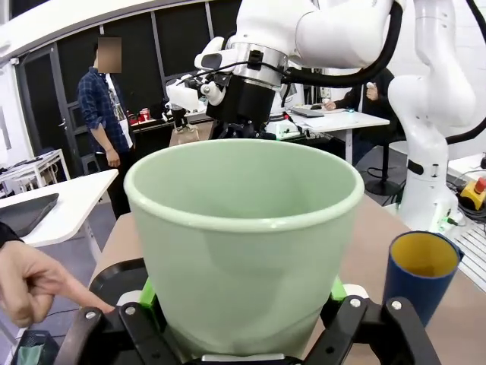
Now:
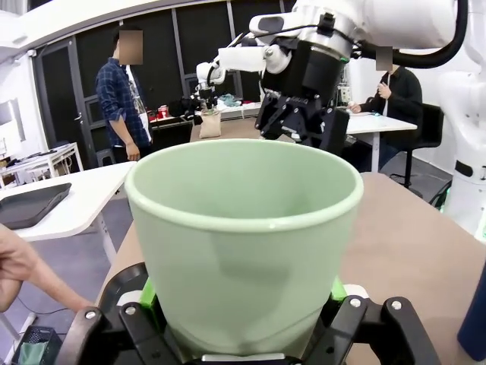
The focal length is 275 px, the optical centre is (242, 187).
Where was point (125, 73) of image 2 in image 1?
[105, 82]
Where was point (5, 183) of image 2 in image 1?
out of view
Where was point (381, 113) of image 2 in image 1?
[356, 109]
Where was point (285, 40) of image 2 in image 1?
[220, 77]
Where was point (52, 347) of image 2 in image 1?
[47, 349]
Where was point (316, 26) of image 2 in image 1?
[246, 63]
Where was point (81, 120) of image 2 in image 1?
[65, 126]
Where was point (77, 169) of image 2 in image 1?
[63, 176]
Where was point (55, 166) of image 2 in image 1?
[42, 174]
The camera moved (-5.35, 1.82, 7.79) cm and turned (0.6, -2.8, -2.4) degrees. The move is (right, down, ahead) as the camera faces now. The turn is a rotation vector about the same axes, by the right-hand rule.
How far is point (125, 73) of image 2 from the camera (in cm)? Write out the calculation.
Match in image 1: (105, 82)
Lens distortion: too large to triangulate
Estimated depth ≈ 172.0 cm
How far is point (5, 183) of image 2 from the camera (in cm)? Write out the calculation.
Match in image 1: out of view, so can't triangulate
Estimated depth ≈ 320.1 cm
